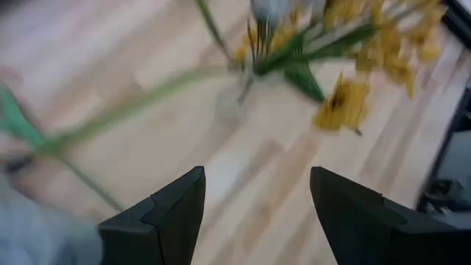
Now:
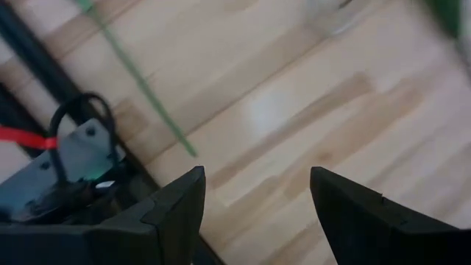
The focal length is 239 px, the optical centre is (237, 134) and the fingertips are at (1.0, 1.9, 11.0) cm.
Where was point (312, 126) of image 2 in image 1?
[247, 188]
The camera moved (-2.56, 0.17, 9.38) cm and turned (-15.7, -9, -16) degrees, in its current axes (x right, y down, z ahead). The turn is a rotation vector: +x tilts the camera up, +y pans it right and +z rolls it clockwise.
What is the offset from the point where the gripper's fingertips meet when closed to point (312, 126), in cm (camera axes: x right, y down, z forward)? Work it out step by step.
In image 1: (247, 188)
Lens distortion: small
With the camera's turn undone = (247, 188) rotated by (15.7, 9, 16) degrees = (278, 129)
Disparity in x = 278 - 312 = -34 px
Pixels from centre = 278 - 237 = 41 px
Depth = (focal length * move right - pixels from centre * move ahead) / disparity = (239 * (-2.56) - 41 * 9.38) / (-34) = (-611.84 - 384.58) / (-34) = -996.42 / (-34) = 29.3 cm
Right of the camera = (x - centre x) * depth / focal length = (312 - 237) * 29.3 / 239 = 9.2 cm
Down from the camera = (y - centre y) * depth / focal length = (126 - 134) * 29.3 / 239 = -1.0 cm
Offset = (right, down, depth) - fingertips = (9.2, -1.0, 29.3) - (1.0, 1.9, 11.0) = (8.2, -2.9, 18.3) cm
If I closed now, would that point be between the fingertips? no
